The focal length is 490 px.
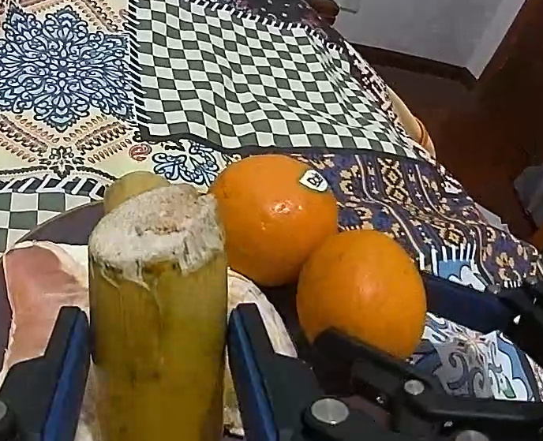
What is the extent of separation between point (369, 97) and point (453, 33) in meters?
1.790

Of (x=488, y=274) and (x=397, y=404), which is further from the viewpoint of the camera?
(x=488, y=274)

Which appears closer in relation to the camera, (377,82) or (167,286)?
(167,286)

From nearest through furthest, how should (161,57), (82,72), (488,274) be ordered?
1. (82,72)
2. (488,274)
3. (161,57)

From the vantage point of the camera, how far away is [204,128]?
34.2 centimetres

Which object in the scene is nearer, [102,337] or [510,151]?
[102,337]

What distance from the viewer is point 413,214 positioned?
1.182ft

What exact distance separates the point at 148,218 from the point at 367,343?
0.099 meters

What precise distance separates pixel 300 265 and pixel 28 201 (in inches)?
5.55

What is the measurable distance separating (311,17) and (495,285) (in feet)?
1.211

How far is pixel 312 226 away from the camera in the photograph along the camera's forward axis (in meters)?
0.223

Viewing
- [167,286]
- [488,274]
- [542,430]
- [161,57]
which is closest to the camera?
[167,286]

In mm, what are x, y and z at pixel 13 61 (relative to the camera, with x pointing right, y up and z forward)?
(-180, 115, 298)

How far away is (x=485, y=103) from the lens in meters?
2.084

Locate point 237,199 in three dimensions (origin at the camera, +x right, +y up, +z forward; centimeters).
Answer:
(-1.5, 0.9, 22.0)

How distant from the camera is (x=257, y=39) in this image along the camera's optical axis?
1.531 feet

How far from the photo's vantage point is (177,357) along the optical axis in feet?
0.336

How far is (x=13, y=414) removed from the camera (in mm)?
70

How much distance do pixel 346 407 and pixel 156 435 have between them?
1.96 inches

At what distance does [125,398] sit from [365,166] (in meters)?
0.315

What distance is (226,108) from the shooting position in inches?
14.87

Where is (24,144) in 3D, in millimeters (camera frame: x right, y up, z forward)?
(-147, 45, 261)

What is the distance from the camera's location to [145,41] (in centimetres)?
38.3
